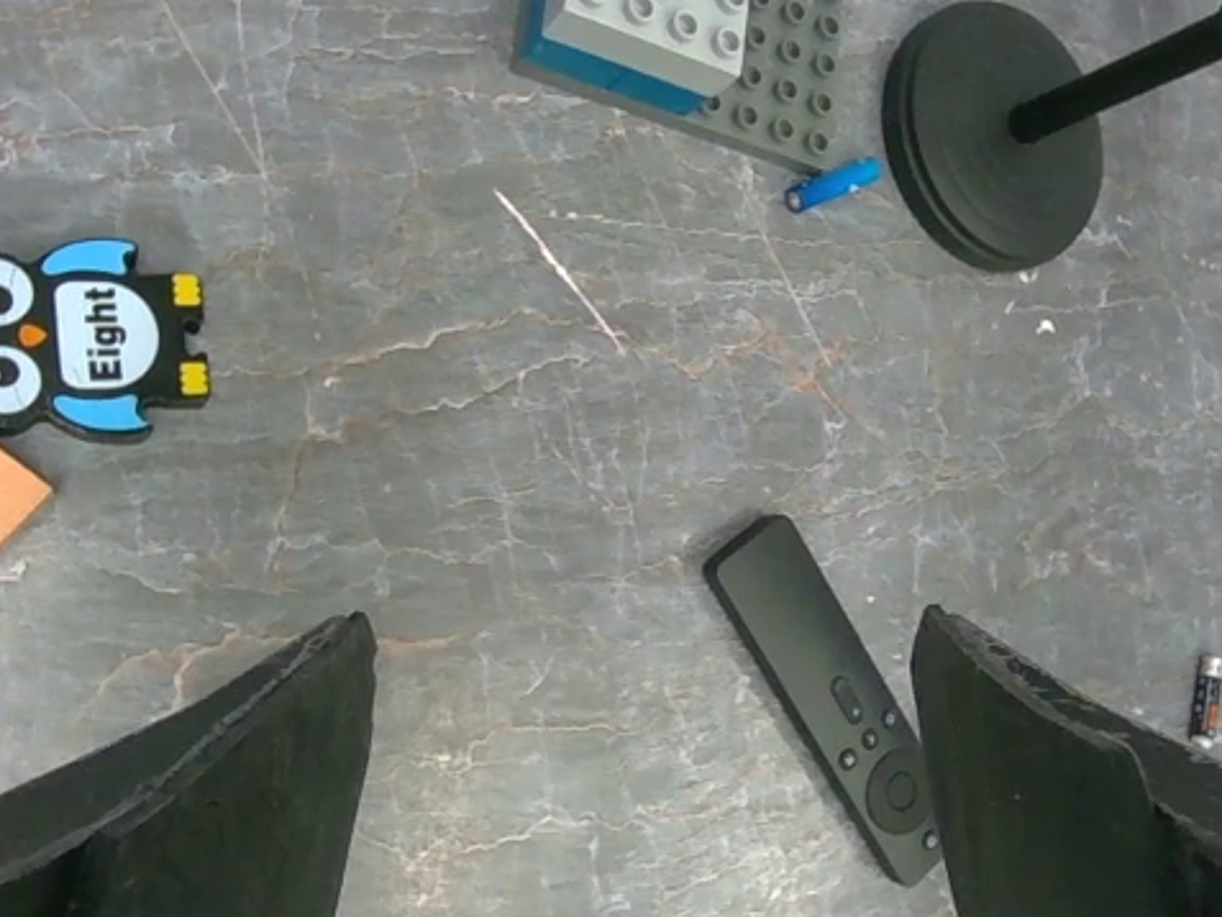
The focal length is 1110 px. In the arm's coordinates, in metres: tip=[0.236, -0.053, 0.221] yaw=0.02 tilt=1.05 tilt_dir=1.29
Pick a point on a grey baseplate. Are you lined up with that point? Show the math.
Grey baseplate: at (767, 119)
Where the gripper would land if lowered straight down: (334, 627)
Error right in the image ≈ 0.152 m
Error up in the image ≈ 0.189 m
Image right, in the arm's axes = (cos(yaw), sin(yaw)) = (cos(0.02), sin(0.02)) = (1.000, 0.020)
Image up, in the arm's axes = (-sin(yaw), cos(yaw)) = (-0.020, 1.000)
Move = error right · image right + error up · image up = 0.152 · (1.000, 0.020) + 0.189 · (-0.020, 1.000) = (0.148, 0.192) m
Target = tip + move = (0.236, -0.053) + (0.148, 0.192) = (0.384, 0.139) m
Length of the move = √(0.148² + 0.192²) = 0.242 m
Lined up (within 0.02 m)? 0.242 ≥ 0.02, so no
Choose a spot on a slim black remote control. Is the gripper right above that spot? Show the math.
Slim black remote control: at (774, 598)
Where the gripper would land if lowered straight down: (334, 627)
Error right in the image ≈ 0.154 m
Error up in the image ≈ 0.009 m
Image right, in the arm's axes = (cos(yaw), sin(yaw)) = (cos(0.02), sin(0.02)) = (1.000, 0.020)
Image up, in the arm's axes = (-sin(yaw), cos(yaw)) = (-0.020, 1.000)
Move = error right · image right + error up · image up = 0.154 · (1.000, 0.020) + 0.009 · (-0.020, 1.000) = (0.154, 0.012) m
Target = tip + move = (0.236, -0.053) + (0.154, 0.012) = (0.390, -0.041) m
Length of the move = √(0.154² + 0.012²) = 0.154 m
Lined up (within 0.02 m)? 0.154 ≥ 0.02, so no
